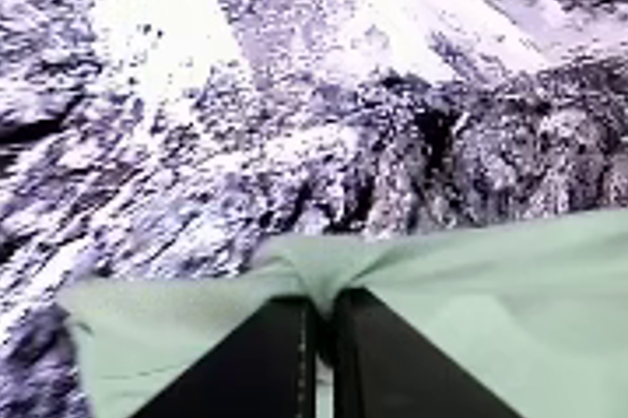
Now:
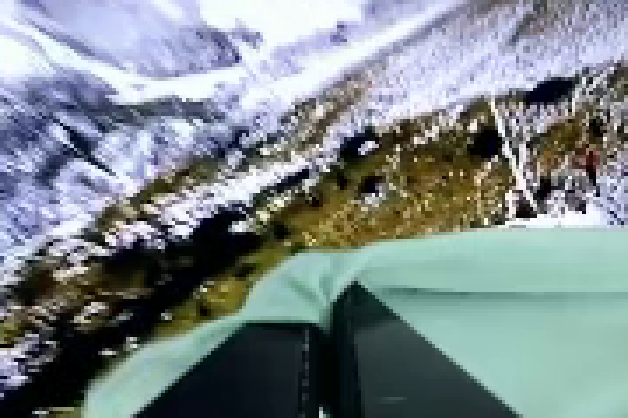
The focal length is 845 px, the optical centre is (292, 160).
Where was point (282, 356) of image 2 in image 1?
on the gripper
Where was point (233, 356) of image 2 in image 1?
on the gripper
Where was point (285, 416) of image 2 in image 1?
on the gripper
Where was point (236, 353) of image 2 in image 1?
on the gripper
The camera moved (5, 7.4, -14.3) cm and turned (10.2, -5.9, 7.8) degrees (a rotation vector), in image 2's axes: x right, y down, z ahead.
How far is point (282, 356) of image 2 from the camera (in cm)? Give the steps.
Same point in image 1: it moves with the camera, so can't triangulate
Estimated depth ~ 12.5 cm
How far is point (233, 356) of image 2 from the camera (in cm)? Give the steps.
Same point in image 1: it moves with the camera, so can't triangulate
Estimated depth ~ 12.4 cm
